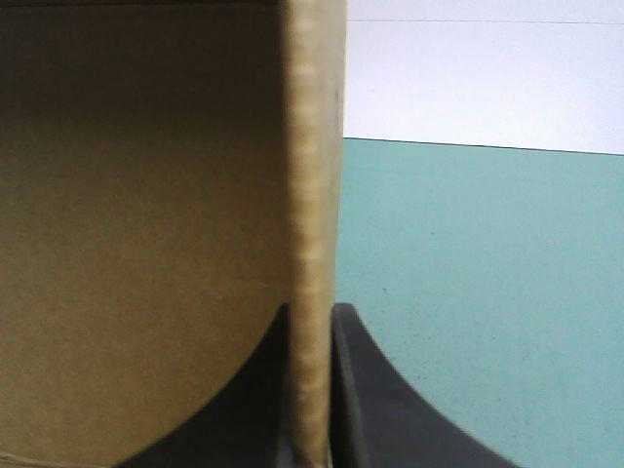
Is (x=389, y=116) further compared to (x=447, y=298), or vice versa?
(x=389, y=116)

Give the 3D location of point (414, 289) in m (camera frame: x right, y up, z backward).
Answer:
(0.104, -0.078, -0.482)

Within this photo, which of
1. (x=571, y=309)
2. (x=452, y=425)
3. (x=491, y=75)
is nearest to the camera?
(x=452, y=425)

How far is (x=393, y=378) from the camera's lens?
85 millimetres

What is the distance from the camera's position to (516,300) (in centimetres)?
46.7

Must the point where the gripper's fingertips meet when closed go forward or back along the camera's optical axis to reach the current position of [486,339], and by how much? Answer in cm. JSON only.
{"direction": "forward", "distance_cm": 32.3}

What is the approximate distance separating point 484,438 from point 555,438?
0.06m

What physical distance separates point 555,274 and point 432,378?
0.17m

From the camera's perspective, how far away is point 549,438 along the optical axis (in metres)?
0.39

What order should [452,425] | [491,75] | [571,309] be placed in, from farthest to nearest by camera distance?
[491,75] > [571,309] > [452,425]

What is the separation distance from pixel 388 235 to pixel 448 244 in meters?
0.06

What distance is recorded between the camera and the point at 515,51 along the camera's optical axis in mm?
539

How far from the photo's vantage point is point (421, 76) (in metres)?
0.57

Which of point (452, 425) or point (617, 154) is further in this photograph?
point (617, 154)

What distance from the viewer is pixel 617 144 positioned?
57.0 cm

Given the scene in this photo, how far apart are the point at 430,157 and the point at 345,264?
0.612 ft

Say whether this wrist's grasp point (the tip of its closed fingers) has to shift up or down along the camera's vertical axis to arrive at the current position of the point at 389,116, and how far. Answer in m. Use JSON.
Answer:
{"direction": "up", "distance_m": 0.151}

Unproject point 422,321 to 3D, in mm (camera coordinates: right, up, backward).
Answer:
(107, -105, -460)

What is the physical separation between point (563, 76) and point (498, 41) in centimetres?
8.3

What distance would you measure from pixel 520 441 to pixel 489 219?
0.738ft

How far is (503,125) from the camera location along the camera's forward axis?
0.58 metres

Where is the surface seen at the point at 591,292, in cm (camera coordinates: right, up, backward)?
(27.0, -7.8, -46.7)

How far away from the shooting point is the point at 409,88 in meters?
0.58

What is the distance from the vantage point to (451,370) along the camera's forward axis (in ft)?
1.41

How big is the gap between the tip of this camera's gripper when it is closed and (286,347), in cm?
2.9

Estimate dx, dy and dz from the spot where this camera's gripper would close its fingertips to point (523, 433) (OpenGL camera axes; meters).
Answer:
(0.171, -0.148, -0.272)

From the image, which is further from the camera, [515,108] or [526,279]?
[515,108]
